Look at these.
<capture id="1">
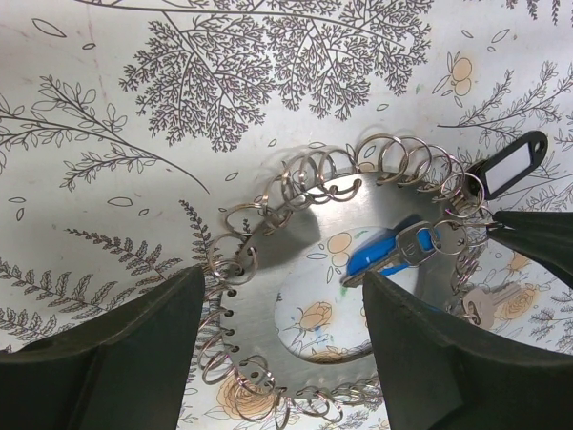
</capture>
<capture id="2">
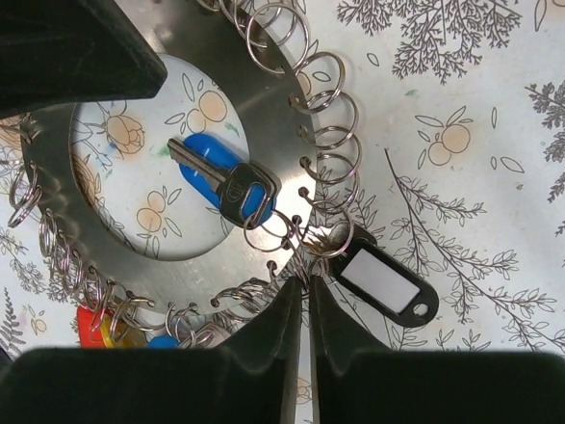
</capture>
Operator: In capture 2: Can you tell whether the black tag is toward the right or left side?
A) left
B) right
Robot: B
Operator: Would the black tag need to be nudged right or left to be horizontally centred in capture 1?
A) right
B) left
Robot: B
